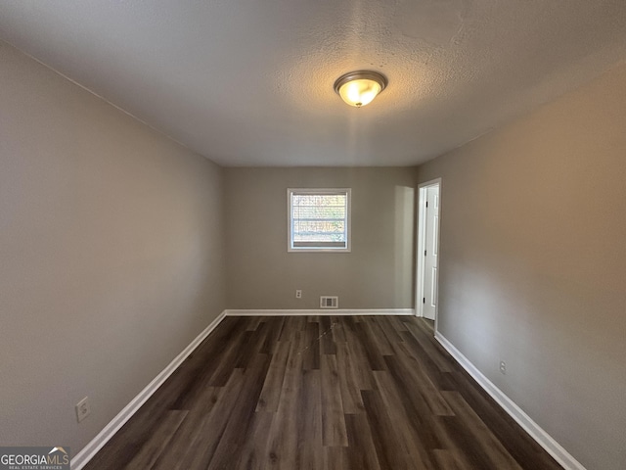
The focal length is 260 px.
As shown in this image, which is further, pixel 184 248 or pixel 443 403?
pixel 184 248

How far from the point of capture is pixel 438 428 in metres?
1.92

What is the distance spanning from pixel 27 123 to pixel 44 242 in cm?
61

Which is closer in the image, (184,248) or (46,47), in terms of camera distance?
(46,47)

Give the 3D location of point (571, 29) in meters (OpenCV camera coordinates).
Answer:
(1.10, -0.87, 1.08)

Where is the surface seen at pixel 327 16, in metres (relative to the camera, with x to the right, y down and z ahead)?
(0.06, -0.87, 1.02)

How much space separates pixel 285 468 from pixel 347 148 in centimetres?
289

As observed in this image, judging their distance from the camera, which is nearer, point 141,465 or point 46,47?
point 46,47

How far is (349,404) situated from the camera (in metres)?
2.16

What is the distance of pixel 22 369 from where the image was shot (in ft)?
4.23

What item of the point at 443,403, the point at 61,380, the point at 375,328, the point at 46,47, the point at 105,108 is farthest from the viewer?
the point at 375,328

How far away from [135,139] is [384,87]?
1952 millimetres

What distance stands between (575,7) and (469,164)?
182 cm

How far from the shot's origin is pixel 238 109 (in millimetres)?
1879

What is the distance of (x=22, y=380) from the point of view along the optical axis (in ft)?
4.24

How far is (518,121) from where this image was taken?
2008mm

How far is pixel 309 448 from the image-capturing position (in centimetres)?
174

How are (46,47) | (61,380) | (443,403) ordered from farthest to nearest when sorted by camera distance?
(443,403)
(61,380)
(46,47)

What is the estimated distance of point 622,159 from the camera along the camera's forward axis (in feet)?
4.42

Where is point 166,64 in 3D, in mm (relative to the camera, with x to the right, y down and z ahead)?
(-760, -887, 1326)

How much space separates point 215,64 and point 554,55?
66.4 inches

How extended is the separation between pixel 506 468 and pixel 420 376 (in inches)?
38.3

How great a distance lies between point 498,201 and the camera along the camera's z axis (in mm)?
2260
